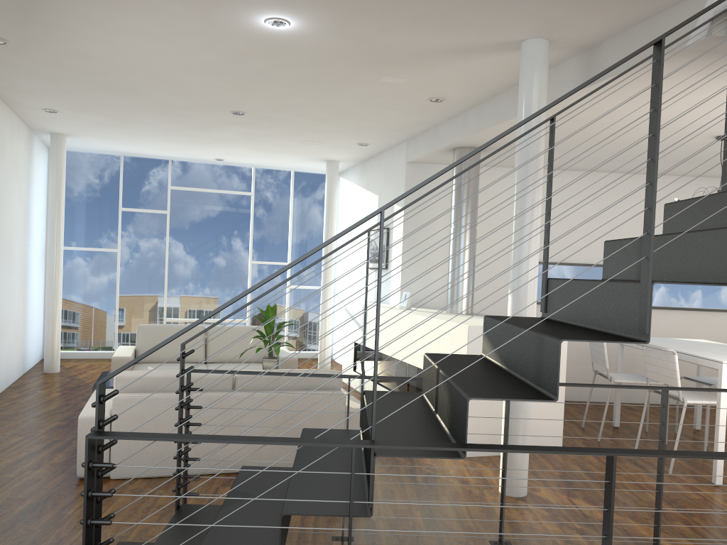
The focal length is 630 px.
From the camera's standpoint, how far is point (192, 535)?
7.57 ft

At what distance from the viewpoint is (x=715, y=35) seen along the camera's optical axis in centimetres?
262

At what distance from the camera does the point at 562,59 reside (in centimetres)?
355

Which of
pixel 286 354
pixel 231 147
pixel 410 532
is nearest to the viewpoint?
pixel 410 532

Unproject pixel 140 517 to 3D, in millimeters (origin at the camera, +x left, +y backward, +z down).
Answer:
(1012, -2852, 1037)

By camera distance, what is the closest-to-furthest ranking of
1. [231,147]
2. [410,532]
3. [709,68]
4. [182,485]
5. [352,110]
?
1. [182,485]
2. [410,532]
3. [709,68]
4. [352,110]
5. [231,147]

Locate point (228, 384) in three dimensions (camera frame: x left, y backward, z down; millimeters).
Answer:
(761, -3561, 543)

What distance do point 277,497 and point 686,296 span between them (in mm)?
5246

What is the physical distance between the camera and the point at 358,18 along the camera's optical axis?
3.10 meters

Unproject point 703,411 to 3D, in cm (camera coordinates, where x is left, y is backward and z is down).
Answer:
(-315, -583, 113)

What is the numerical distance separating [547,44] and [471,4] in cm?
60

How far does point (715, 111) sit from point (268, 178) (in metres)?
5.39

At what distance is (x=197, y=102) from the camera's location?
4.85m

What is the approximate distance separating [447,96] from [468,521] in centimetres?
284

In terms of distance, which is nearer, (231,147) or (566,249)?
(566,249)

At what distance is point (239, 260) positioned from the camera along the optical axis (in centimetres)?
793

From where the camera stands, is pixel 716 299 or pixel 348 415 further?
pixel 716 299

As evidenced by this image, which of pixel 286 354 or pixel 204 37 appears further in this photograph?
pixel 286 354

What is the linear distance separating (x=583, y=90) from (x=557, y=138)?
1.20m

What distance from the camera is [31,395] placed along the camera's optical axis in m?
5.27

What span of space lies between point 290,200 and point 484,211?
3010 millimetres

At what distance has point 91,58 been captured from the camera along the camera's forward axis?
390 centimetres

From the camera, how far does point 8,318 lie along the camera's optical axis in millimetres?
5506
